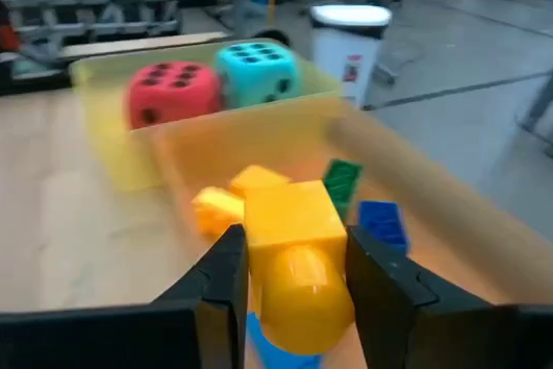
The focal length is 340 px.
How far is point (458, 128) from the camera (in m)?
2.096
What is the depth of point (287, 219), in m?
0.109
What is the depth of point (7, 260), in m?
0.249
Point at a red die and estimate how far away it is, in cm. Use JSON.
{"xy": [172, 93], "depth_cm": 29.8}
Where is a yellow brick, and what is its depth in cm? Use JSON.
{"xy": [288, 219], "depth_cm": 10.9}
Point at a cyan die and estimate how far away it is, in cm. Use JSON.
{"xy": [255, 70], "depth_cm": 34.5}
